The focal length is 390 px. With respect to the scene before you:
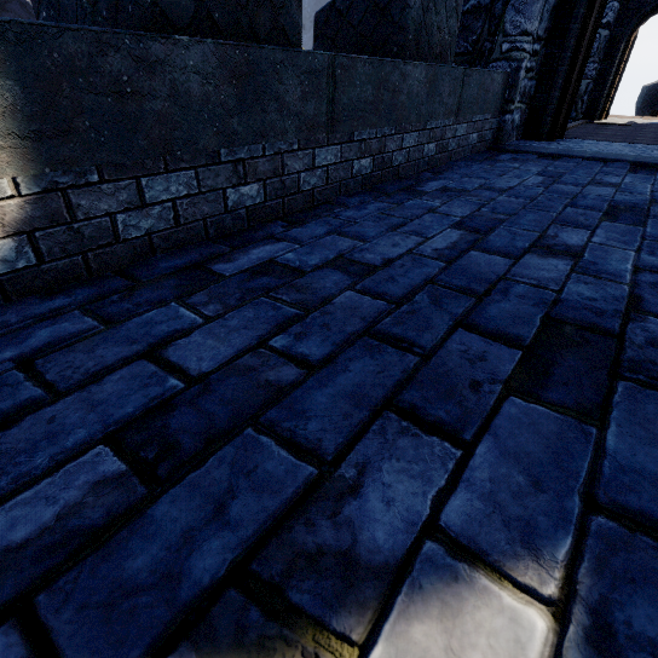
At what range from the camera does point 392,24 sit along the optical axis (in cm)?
410

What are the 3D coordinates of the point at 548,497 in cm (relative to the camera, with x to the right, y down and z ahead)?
(55, 43, 98)

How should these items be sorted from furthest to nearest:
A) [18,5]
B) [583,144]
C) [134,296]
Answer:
[18,5], [583,144], [134,296]

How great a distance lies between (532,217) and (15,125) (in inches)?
129

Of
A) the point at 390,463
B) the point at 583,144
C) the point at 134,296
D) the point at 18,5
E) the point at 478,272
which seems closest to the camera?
the point at 390,463

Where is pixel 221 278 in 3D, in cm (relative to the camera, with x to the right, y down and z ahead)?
(-58, -27, 209)

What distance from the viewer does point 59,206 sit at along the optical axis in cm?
177

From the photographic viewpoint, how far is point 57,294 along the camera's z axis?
181cm

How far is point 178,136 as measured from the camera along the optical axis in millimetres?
2125

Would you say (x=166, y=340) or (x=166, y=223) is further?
(x=166, y=223)

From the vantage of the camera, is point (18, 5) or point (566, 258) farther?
point (18, 5)

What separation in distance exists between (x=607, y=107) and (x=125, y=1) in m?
15.1

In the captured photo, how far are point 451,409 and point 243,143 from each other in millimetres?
2129

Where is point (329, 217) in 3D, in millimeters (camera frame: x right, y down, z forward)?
(0, -860, 3023)

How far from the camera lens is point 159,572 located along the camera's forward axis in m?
0.78

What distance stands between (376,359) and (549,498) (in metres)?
0.68

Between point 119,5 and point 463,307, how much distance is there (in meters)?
2.41

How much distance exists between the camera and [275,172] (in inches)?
111

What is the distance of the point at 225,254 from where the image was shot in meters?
2.35

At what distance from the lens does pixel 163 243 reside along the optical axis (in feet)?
7.44

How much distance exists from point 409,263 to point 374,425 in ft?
4.36

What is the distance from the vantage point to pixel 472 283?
2.05m
